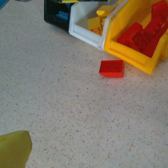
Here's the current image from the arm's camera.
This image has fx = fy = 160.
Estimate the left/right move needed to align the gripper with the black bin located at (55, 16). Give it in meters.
0.144 m to the left.
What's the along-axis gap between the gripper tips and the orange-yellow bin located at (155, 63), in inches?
Around 7.8 in.
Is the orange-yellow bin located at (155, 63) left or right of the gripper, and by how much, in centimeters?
8.5 cm to the right.
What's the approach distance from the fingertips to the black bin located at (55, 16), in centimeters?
Around 40.0 cm.
